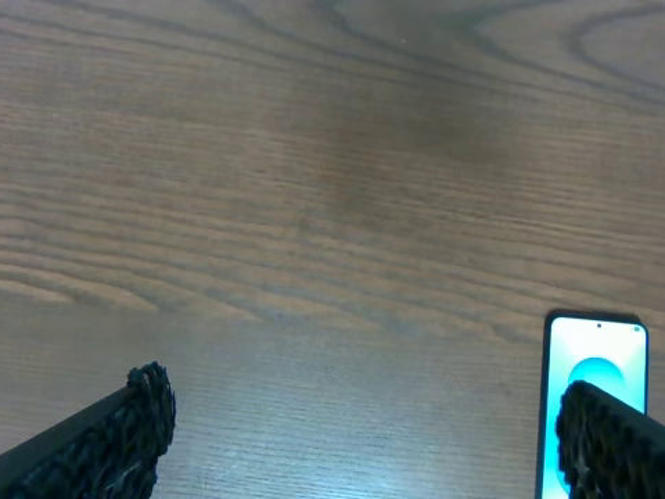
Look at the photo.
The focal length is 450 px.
Check the distance from my fingertips to the phone at <617, 352>. (in centimeters) Leave out the unit. 29.7
